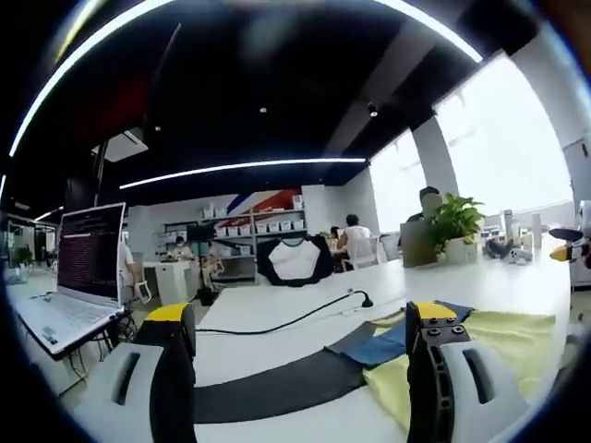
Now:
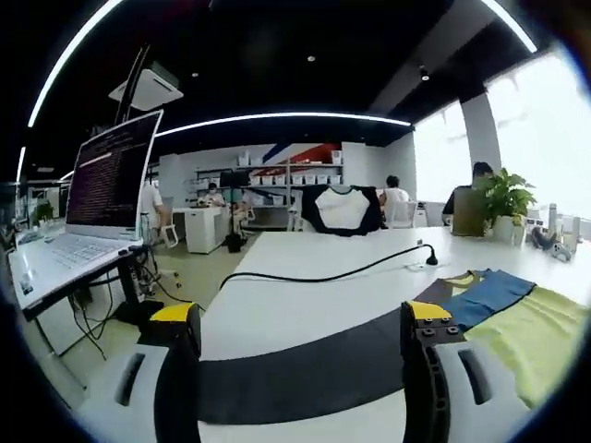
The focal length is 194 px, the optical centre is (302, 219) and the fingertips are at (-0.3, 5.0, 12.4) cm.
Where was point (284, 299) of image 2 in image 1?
[232, 347]
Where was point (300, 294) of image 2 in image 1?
[246, 344]
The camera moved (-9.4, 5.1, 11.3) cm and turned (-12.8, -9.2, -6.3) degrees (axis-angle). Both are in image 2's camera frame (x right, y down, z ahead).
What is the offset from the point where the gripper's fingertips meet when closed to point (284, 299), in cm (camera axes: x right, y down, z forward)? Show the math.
In image 1: (232, 347)
Lens distortion: too large to triangulate
Depth ~ 32.8 cm
Right of the camera ~ -3.1 cm
Down from the camera ~ 14.5 cm
From the fingertips = (right, down, depth) - fingertips = (-3.1, 14.5, 32.8) - (-0.3, 5.0, 12.4) = (-2.8, 9.5, 20.4) cm
Would the fingertips close on that exact spot? no
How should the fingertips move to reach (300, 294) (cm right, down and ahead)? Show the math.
In image 1: (246, 344)
Lens distortion: too large to triangulate
Depth ~ 34.6 cm
Right of the camera ~ -0.3 cm
Down from the camera ~ 14.2 cm
From the fingertips = (right, down, depth) - fingertips = (-0.3, 14.2, 34.6) - (-0.3, 5.0, 12.4) = (0.0, 9.2, 22.2) cm
Would the fingertips close on that exact spot? no
